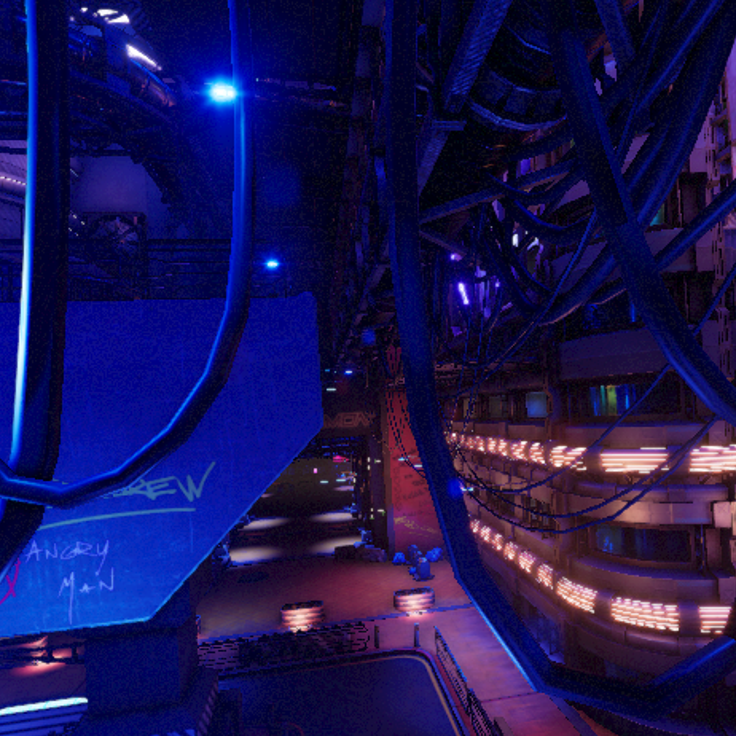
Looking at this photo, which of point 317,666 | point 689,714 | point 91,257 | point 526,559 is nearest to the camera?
point 689,714

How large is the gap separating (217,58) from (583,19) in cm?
1013

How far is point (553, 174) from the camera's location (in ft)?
20.5

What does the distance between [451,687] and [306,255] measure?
67.3 ft

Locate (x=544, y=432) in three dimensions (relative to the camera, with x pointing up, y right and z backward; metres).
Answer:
(-2.57, 6.90, -19.23)

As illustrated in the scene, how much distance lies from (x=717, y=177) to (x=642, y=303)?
17.7m

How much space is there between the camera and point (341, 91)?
12575mm

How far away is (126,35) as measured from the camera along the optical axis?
1752cm

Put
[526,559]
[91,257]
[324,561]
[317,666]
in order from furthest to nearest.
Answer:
1. [91,257]
2. [324,561]
3. [317,666]
4. [526,559]

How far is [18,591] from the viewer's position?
9.61 meters

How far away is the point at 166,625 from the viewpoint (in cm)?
1263

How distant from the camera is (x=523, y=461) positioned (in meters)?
20.6

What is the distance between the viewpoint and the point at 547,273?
18.3 metres

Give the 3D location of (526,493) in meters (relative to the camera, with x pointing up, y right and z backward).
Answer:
(-5.31, 6.72, -20.65)

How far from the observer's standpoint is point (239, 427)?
10253 millimetres

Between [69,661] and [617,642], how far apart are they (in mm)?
16056

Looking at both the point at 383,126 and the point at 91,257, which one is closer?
the point at 383,126

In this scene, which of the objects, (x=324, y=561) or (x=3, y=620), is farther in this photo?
(x=324, y=561)

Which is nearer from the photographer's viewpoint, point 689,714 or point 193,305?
point 193,305

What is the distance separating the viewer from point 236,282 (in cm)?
129

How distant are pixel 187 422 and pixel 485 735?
1867 cm

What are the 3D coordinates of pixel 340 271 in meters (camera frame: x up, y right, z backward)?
(4.56, -1.24, -25.29)

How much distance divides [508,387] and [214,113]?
50.9 feet
